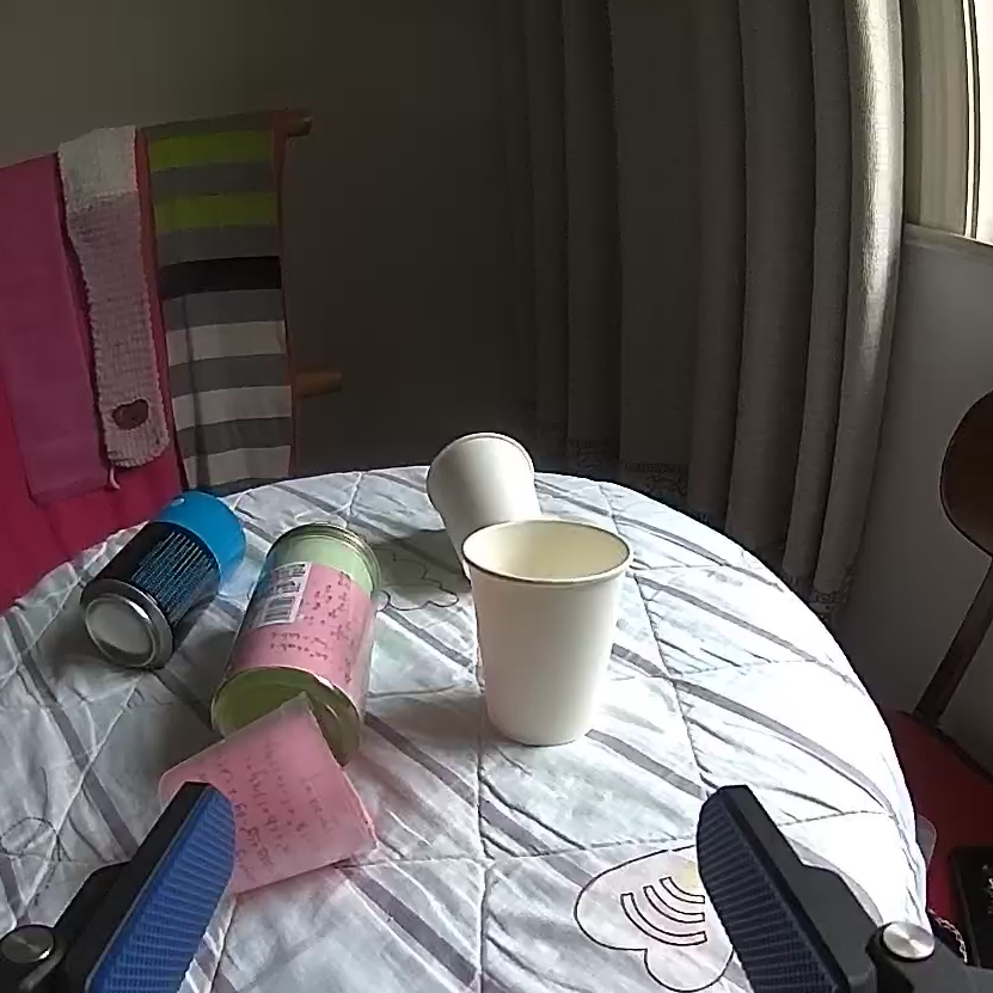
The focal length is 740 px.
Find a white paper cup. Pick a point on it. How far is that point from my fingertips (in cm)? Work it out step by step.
Where the fingertips would meet: pixel (468, 808), depth: about 12.9 cm
White paper cup: pixel (545, 582), depth: about 28.7 cm
Ahead = object depth - fingertip depth = 28.7 - 12.9 = 15.8 cm
Right of the fingertips: about 3.1 cm
Down from the fingertips: about -4.6 cm
Total distance = sqrt(ahead^2 + right^2 + down^2) = sqrt(15.8^2 + 3.1^2 + (-4.6)^2) = 16.7 cm
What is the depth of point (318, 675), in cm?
29.8
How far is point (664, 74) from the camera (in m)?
0.838
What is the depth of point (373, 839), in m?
0.269
